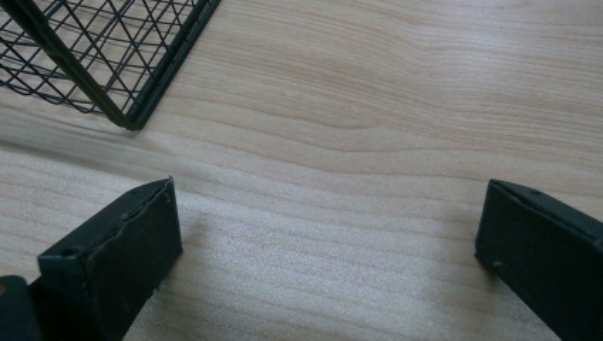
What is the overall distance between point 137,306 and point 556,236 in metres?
0.088

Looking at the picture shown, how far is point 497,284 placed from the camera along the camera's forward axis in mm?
90

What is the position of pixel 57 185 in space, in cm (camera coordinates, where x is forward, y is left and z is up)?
(10.5, 8.3, -0.5)

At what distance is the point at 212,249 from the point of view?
0.095 metres

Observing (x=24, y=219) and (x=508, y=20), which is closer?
(x=24, y=219)

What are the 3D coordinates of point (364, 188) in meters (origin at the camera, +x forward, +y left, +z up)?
(0.104, -0.021, -0.006)

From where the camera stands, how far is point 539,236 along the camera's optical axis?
0.215 ft

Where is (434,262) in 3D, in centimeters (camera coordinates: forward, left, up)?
(9.3, -4.0, -2.8)

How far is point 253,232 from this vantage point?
0.319ft

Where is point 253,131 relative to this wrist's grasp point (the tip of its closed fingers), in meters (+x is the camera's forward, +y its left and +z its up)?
(0.002, 0.026, 0.021)

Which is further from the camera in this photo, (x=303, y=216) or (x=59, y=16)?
(x=59, y=16)

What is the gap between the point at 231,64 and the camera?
129mm

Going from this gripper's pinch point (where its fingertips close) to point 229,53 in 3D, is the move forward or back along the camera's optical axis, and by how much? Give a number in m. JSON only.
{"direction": "forward", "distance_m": 0.020}

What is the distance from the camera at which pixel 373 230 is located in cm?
9.7

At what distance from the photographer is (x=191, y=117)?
11.7 centimetres

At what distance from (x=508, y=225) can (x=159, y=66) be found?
0.130 m

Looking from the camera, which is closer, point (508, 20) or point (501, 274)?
point (501, 274)

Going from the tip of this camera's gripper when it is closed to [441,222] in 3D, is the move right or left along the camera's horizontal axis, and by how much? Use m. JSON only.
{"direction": "right", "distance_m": 0.036}

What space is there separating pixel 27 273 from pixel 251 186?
6.9 cm

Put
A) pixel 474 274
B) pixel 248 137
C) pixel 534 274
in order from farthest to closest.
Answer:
pixel 248 137, pixel 474 274, pixel 534 274

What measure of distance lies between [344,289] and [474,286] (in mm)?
38

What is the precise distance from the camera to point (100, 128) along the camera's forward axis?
0.115 m

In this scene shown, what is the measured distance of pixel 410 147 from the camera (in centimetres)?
11.1

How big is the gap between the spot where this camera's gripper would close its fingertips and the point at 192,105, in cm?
6.0

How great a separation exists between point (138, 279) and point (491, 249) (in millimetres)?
84

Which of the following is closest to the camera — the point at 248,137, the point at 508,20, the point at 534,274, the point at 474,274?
the point at 534,274
